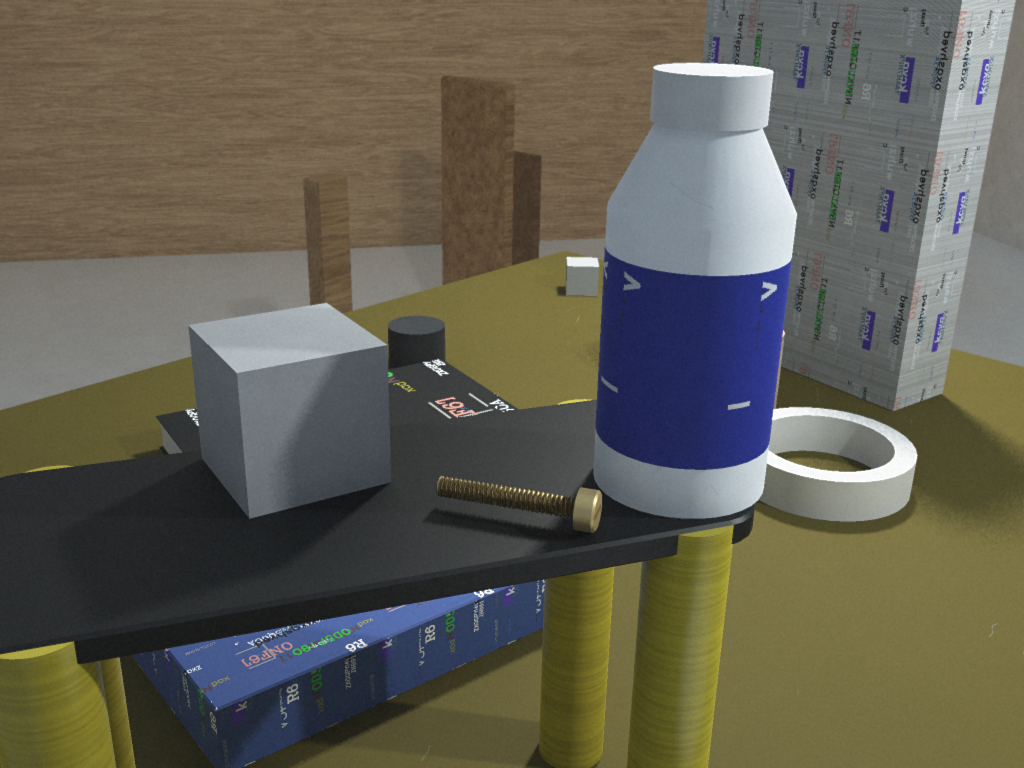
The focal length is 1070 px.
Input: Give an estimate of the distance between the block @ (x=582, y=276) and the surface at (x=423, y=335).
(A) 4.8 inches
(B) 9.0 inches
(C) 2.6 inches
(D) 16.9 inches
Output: B
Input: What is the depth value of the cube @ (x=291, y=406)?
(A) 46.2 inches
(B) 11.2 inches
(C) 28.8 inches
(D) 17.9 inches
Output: B
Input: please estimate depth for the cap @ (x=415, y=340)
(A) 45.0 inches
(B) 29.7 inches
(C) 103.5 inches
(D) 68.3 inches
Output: B
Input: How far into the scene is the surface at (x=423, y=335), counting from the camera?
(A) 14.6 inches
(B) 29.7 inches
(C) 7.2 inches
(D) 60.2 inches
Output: B
